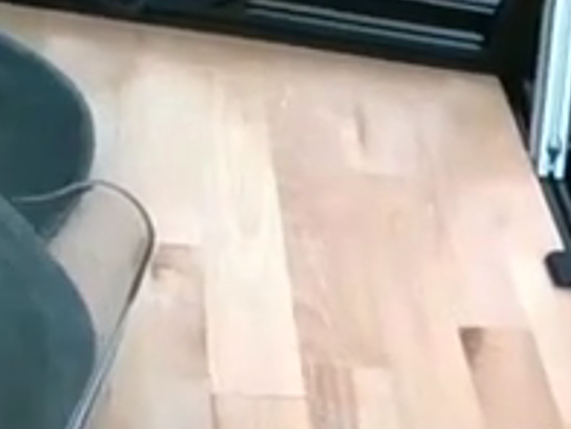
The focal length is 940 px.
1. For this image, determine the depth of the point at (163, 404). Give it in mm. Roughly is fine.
It's roughly 436 mm from the lens.
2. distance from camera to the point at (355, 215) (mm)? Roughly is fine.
I'd estimate 563 mm.
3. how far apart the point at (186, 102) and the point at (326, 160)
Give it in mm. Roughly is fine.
Around 94 mm.
